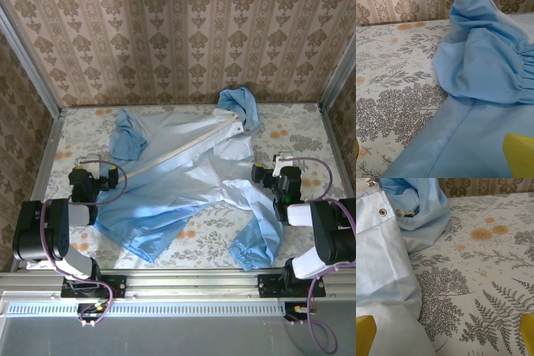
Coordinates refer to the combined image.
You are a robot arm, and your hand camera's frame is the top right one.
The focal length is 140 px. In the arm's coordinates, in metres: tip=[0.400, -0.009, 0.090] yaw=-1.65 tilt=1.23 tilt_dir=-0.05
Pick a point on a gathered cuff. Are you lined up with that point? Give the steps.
Gathered cuff: at (530, 74)
Going straight down, the gripper lands at: (434, 163)
Gap right in the picture ≈ 0.116 m
Gap up in the picture ≈ 0.087 m
Picture right, in the arm's axes = (cos(yaw), sin(yaw)) = (cos(-1.65), sin(-1.65)) = (-0.079, -0.997)
Picture up, in the arm's axes = (-sin(yaw), cos(yaw)) = (0.997, -0.079)
Move = gap right × picture right + gap up × picture up = 0.116 × (-0.079, -0.997) + 0.087 × (0.997, -0.079) = (0.078, -0.123) m
New position = tip + move = (0.400, -0.009) + (0.078, -0.123) = (0.478, -0.132) m
Length of the move = √(0.078² + (-0.123)²) = 0.146 m
Lined up (within 0.02 m)? 0.146 ≥ 0.02, so no
